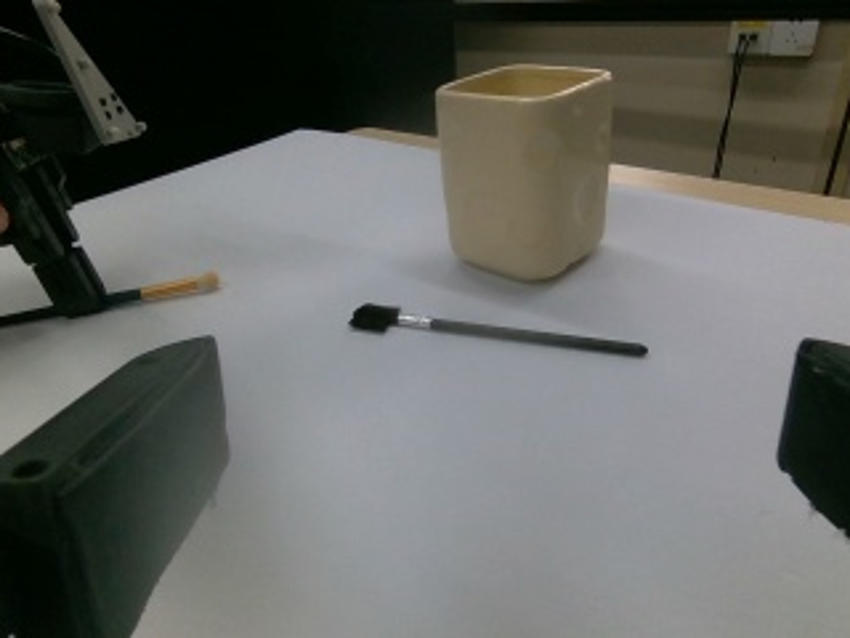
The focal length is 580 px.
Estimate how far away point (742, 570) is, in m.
0.187
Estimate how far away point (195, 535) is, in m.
0.217
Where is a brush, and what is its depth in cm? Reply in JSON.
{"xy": [373, 317], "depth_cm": 33.4}
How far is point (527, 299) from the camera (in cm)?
34.0
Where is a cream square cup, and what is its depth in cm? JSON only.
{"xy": [524, 112], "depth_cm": 29.1}
